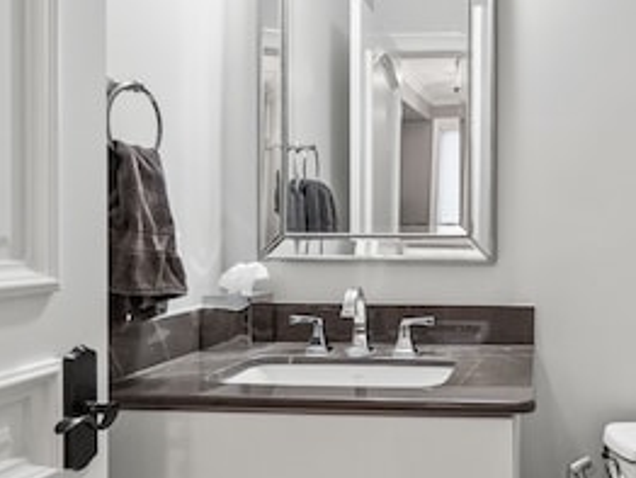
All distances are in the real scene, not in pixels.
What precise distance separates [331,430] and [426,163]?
0.75 meters

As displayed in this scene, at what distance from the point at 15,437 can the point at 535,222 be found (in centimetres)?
117

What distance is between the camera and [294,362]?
167 cm

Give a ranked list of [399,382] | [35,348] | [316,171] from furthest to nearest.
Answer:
[316,171], [399,382], [35,348]

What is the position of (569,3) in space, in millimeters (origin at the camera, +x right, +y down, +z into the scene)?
(586, -554, 1633)

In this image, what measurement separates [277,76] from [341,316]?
607 mm

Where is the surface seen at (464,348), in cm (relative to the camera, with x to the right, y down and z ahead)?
(35, 26, 170)

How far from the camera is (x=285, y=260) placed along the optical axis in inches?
73.9

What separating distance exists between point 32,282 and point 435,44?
116 centimetres

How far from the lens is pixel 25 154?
0.86m

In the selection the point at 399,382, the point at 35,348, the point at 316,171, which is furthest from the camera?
the point at 316,171

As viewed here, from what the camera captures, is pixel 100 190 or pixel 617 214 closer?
pixel 100 190

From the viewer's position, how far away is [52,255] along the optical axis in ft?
2.93

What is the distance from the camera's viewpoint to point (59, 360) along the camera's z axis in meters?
0.91

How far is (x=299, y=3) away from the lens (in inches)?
72.9

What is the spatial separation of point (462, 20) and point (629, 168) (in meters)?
0.53

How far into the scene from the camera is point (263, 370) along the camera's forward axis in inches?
65.1

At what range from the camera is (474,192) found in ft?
5.55

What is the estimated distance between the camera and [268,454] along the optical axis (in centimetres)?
127

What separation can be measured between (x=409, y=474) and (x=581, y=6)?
3.70ft

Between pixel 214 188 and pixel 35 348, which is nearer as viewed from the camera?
pixel 35 348

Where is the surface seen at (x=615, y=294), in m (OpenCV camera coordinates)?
(0.69, 0.13, 1.60)

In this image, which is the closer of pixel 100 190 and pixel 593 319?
pixel 100 190
